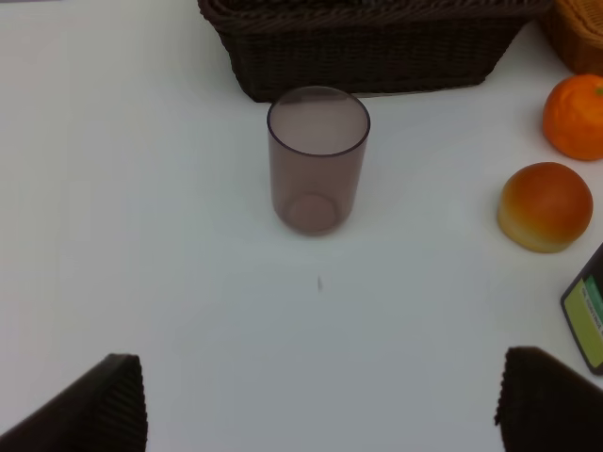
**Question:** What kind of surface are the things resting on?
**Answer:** They are on a smooth, pale, whitish surface that looks like a tabletop.

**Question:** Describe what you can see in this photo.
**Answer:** A translucent brownish cup stands on a pale surface in front of a dark woven basket. To the right are an orange fruit, a round item with a shiny brown top like a bun, and part of a dark and green object, with the edge of a lighter brown basket in the top corner. Two dark gripper fingers show at the bottom corners.

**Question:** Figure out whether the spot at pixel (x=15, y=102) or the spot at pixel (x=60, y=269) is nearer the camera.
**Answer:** The spot at pixel (x=60, y=269).

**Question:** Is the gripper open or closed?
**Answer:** Open

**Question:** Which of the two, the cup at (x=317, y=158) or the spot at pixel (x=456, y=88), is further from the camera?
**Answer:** The spot at pixel (x=456, y=88).

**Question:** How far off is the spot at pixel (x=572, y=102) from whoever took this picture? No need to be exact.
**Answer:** Around 47 cm.

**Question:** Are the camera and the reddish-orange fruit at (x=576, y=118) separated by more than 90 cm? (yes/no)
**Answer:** No.

